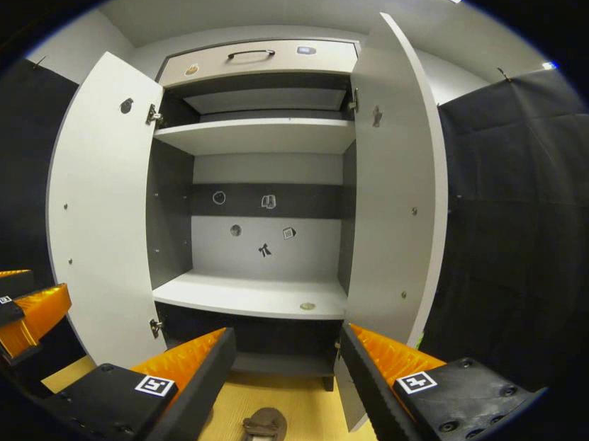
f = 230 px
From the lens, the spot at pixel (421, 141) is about 18.9 centimetres away.
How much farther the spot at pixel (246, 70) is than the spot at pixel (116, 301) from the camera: 8.2 centimetres.
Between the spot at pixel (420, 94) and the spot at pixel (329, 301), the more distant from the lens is the spot at pixel (329, 301).
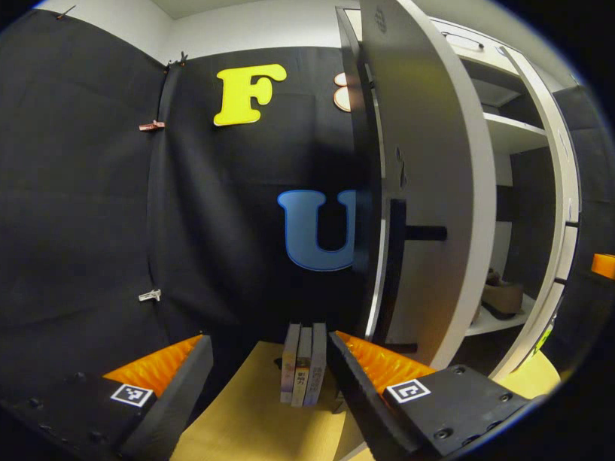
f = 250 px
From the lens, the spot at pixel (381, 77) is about 27.8 centimetres away.
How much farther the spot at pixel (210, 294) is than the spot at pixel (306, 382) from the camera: 37.9 centimetres.
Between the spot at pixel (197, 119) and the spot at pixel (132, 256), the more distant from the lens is the spot at pixel (197, 119).
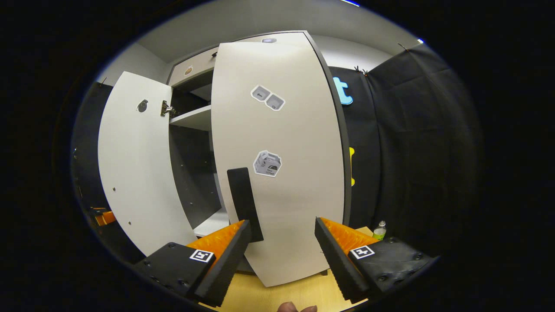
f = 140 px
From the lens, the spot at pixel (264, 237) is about 29.0 centimetres away.
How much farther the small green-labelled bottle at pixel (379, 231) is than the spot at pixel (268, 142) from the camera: 16.8 centimetres.
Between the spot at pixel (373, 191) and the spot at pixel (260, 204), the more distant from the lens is the spot at pixel (373, 191).
